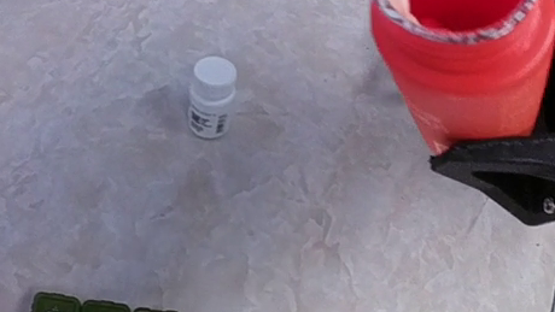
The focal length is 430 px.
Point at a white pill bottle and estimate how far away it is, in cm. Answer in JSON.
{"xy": [214, 81], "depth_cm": 28.1}
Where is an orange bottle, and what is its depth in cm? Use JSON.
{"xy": [468, 66], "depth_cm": 8.6}
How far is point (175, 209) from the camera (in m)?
0.293
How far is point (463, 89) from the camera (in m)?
0.093
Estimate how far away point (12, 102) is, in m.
0.323
